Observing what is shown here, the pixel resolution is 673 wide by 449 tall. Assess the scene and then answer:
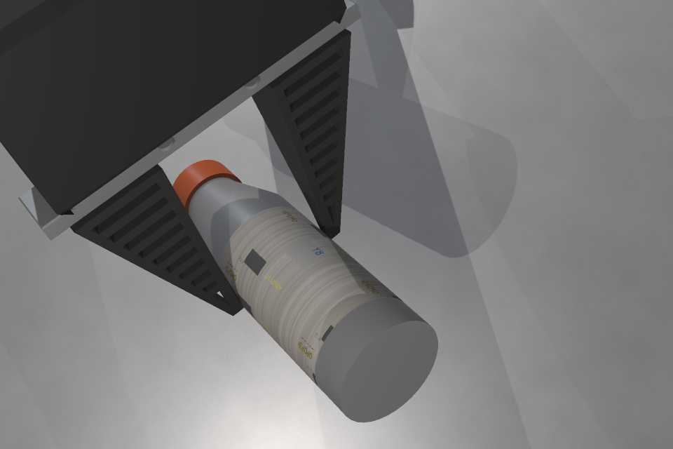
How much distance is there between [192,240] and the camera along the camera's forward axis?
324mm

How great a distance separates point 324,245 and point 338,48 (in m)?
0.076

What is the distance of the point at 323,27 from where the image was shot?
0.306 m

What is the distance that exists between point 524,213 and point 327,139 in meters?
0.281

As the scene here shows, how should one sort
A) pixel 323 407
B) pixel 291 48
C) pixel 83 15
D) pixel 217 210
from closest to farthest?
1. pixel 83 15
2. pixel 291 48
3. pixel 217 210
4. pixel 323 407

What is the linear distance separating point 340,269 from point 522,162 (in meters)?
0.288

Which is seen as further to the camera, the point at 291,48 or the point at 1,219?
the point at 1,219

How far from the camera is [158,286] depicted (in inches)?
23.06

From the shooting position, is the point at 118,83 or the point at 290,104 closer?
the point at 118,83

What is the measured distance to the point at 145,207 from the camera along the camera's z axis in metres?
0.301

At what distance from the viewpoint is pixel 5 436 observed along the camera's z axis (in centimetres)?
57.3

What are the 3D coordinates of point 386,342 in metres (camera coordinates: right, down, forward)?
(0.017, 0.040, 0.316)

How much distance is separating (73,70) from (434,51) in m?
0.379

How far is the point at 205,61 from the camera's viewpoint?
284 millimetres

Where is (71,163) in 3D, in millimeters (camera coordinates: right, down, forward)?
(-77, -18, 274)

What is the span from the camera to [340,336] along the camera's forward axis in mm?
317

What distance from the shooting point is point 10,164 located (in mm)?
598
